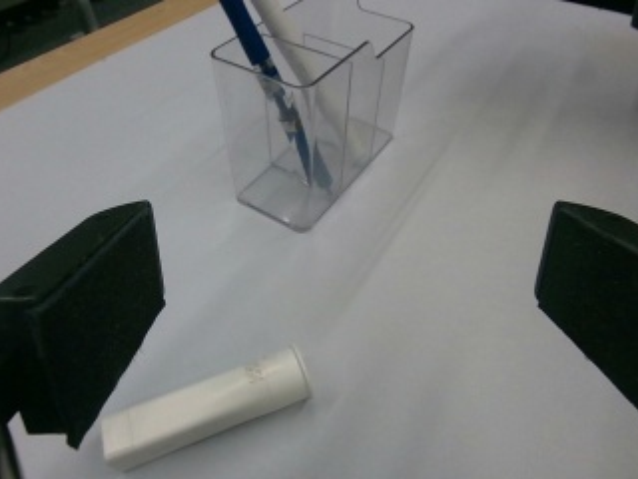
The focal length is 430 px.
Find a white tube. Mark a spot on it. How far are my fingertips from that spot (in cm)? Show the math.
Where the fingertips would meet: at (357, 247), depth ≈ 11.2 cm
White tube: at (208, 406), depth ≈ 18.3 cm
Forward = object depth - fingertip depth = 18.3 - 11.2 = 7.1 cm
Right of the fingertips ≈ -5.7 cm
Down from the fingertips ≈ 6.8 cm
Distance = √(forward² + right² + down²) = √(7.1² + (-5.7)² + 6.8²) = 11.4 cm
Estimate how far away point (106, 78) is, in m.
0.390
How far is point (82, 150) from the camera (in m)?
0.326
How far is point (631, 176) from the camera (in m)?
0.314
